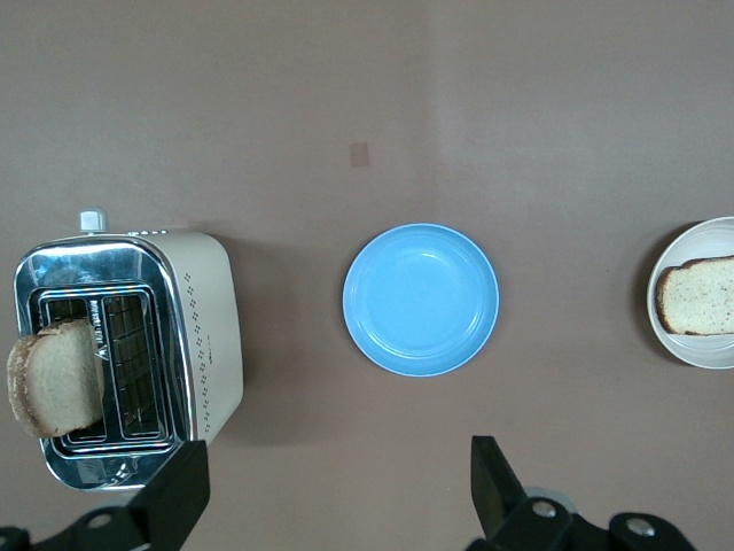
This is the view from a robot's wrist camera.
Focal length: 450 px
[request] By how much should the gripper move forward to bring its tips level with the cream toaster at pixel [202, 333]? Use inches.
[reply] 11.4 in ahead.
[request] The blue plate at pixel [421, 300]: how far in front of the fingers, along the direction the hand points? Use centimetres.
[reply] Around 42.1 cm forward.
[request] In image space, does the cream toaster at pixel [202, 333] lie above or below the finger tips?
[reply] In the frame, the cream toaster at pixel [202, 333] is above the finger tips.
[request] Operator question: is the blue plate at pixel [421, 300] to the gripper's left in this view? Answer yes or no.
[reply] no
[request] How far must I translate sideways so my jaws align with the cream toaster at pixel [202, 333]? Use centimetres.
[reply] 16.3 cm to the left, approximately.
